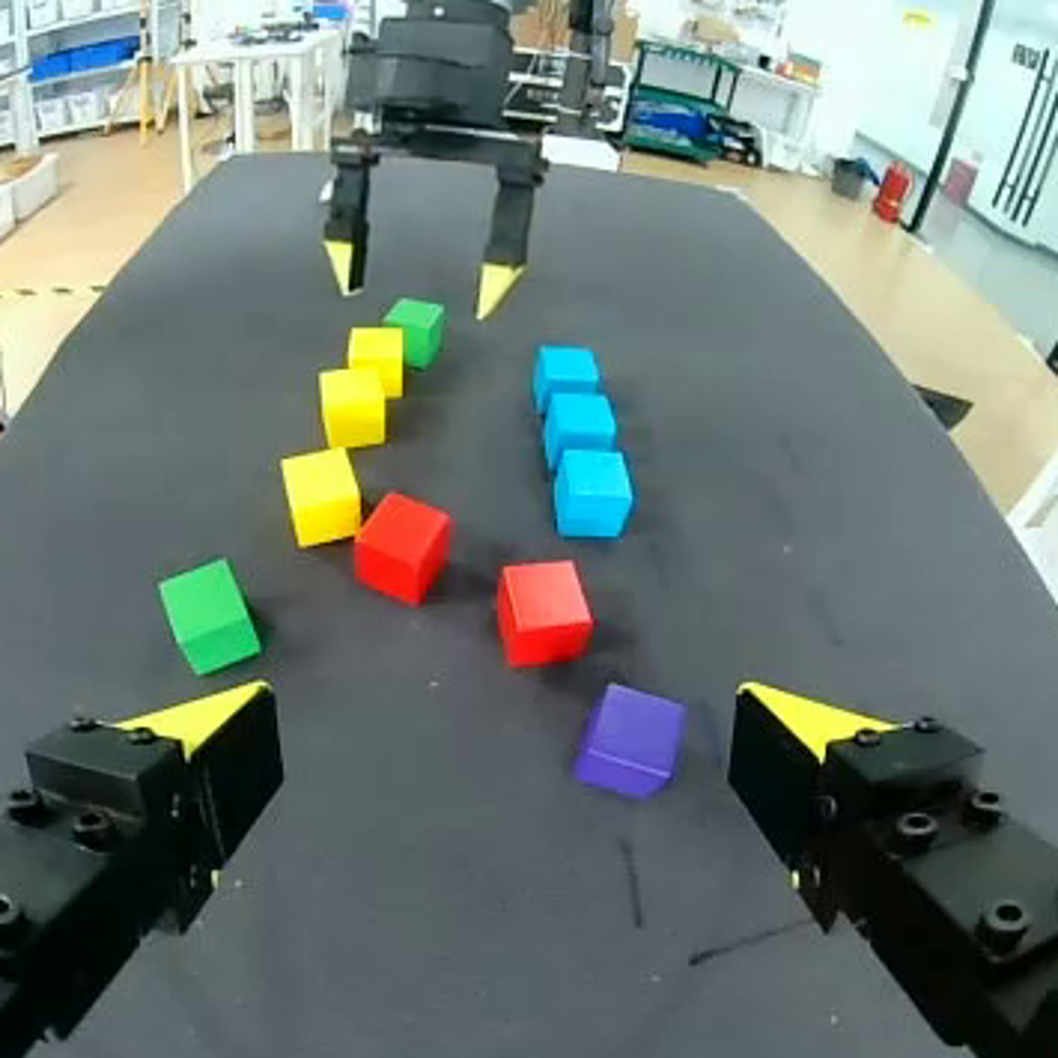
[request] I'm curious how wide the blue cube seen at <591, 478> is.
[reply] ~3 cm
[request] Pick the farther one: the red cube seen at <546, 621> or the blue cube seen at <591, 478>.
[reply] the blue cube
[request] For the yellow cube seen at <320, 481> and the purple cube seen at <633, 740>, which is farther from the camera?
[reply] the yellow cube
